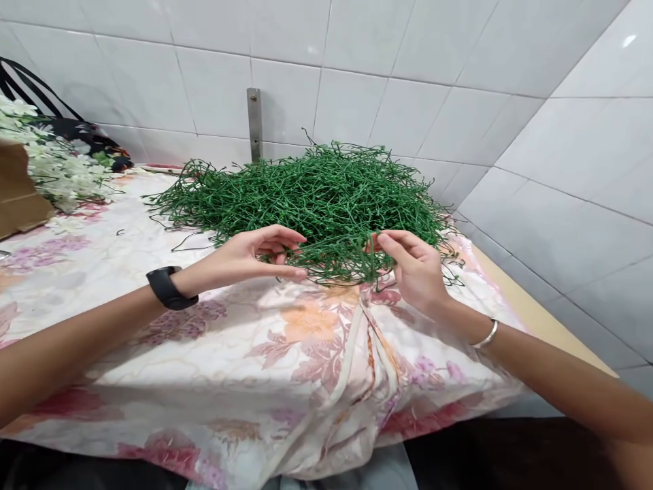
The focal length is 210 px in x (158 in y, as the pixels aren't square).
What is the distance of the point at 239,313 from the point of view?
9.71 inches

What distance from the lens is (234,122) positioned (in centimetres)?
52.1

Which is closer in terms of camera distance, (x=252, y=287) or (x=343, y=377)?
(x=343, y=377)

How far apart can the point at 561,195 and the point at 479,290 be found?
403 mm

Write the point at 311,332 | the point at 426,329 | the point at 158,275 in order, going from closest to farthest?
the point at 158,275, the point at 311,332, the point at 426,329

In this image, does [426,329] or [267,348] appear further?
[426,329]

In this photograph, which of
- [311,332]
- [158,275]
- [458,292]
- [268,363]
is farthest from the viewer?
[458,292]

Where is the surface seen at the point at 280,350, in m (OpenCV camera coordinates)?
(-0.046, 0.139, 0.215)

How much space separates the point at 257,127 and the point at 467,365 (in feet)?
2.346

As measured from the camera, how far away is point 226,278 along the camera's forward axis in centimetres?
19.2

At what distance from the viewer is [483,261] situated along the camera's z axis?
0.399 m

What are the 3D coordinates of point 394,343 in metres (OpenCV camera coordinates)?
(0.072, 0.139, 0.236)

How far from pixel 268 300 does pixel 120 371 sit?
0.480ft

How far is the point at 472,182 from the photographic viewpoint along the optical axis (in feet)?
2.285

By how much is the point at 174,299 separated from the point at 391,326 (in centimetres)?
22.5

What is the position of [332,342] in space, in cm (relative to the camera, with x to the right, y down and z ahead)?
(0.5, 13.4, 22.6)

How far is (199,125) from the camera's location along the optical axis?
0.523m

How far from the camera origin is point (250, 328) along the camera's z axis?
9.11 inches

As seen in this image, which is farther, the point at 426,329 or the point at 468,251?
the point at 468,251

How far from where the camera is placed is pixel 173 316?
0.232m

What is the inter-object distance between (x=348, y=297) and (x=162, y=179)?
0.613 metres

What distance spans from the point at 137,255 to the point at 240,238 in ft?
0.688

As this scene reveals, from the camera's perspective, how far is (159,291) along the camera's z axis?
17.5cm
